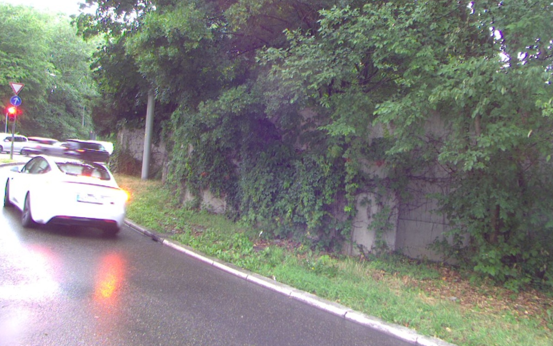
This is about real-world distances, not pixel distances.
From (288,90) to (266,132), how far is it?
291 cm

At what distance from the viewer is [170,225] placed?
446 inches

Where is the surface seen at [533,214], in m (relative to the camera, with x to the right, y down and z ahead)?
(4.23, 0.67, 7.55)

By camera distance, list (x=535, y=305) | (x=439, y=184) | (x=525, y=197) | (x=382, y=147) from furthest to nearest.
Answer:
(x=439, y=184) → (x=382, y=147) → (x=525, y=197) → (x=535, y=305)

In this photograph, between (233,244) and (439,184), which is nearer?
(233,244)

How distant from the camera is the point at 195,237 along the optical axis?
33.1 ft

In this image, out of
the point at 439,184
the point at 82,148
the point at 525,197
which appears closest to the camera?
the point at 525,197

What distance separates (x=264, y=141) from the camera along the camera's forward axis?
1055cm

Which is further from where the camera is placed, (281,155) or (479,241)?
(281,155)

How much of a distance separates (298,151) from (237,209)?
4.02 m

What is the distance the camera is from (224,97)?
393 inches

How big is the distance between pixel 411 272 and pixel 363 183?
2004 mm

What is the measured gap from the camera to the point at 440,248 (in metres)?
9.32

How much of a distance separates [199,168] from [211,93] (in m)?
3.64

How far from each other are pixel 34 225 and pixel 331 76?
6071mm

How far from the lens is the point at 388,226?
928 centimetres

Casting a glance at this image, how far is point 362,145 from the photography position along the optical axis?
315 inches

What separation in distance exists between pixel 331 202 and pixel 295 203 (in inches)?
34.9

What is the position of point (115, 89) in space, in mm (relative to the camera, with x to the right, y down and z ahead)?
(-8896, -4418, 25229)

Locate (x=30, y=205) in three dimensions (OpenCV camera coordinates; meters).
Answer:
(-4.70, 0.60, 8.67)

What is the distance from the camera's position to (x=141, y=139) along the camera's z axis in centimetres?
2499

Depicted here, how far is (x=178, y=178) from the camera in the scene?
558 inches

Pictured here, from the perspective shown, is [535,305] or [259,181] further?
[259,181]
